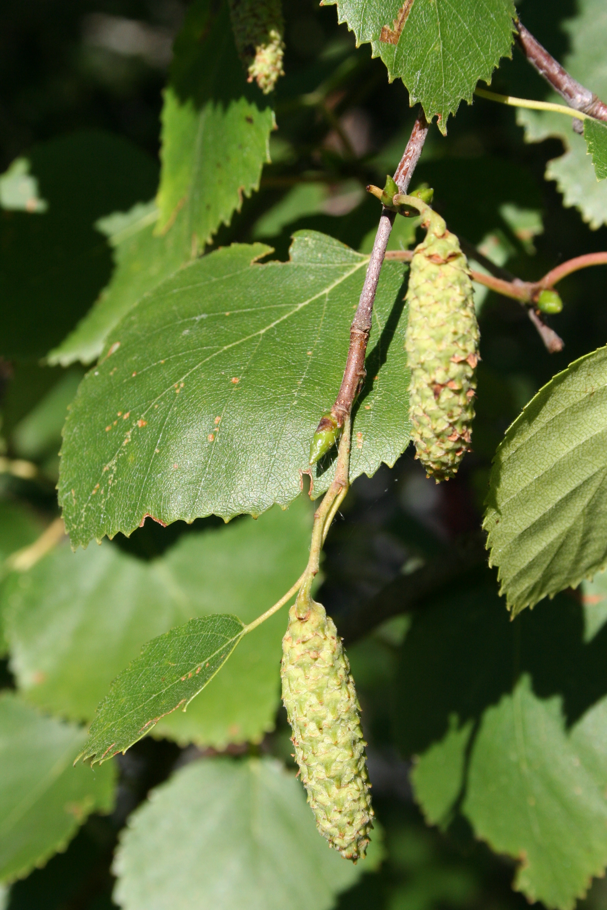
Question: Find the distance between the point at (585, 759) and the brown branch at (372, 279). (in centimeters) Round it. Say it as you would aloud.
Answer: Ten centimetres.

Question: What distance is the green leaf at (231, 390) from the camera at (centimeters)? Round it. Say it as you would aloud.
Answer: Fifteen centimetres.

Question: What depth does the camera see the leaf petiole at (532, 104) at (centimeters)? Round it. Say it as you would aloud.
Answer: Fifteen centimetres.

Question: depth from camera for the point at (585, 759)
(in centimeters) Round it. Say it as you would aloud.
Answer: Nineteen centimetres.

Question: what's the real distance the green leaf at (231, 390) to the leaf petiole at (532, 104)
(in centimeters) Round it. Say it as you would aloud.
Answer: Five centimetres.

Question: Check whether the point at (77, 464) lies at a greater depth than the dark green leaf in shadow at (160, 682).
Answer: Yes.

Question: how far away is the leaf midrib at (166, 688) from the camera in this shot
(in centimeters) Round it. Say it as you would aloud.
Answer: Thirteen centimetres.

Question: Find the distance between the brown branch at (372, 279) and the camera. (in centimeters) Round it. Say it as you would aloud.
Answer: Thirteen centimetres.

